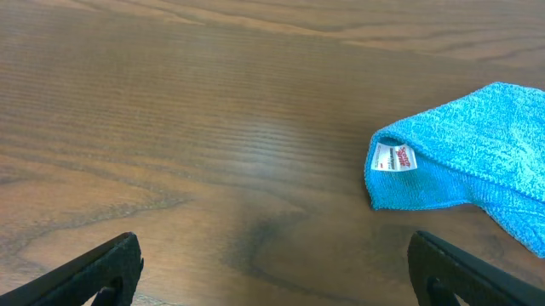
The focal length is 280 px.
From the camera's viewpoint, the closer of point (116, 31) and point (73, 144) is point (73, 144).
The vector from point (247, 252) to point (116, 141) has a length of 0.128 m.
Ranking point (64, 78) and point (247, 252) by depth, the farther comes out as point (64, 78).
Between point (456, 83) and point (108, 118), the object deeper in the scene is point (456, 83).
Point (64, 78) and point (456, 83) sit about 0.351 m from each other.
